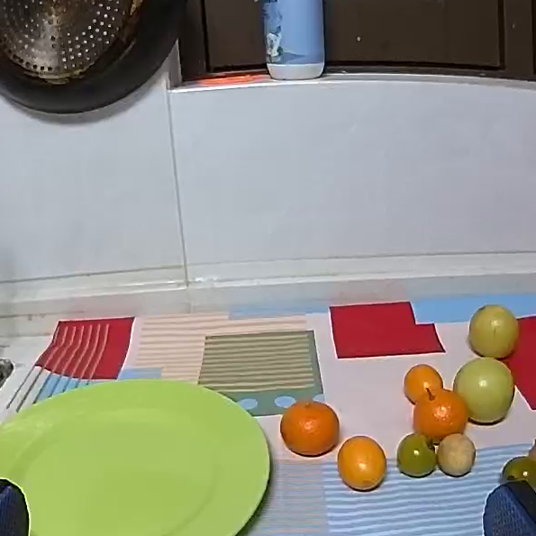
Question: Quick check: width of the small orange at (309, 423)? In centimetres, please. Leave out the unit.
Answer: 4.1

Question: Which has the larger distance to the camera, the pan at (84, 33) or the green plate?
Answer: pan

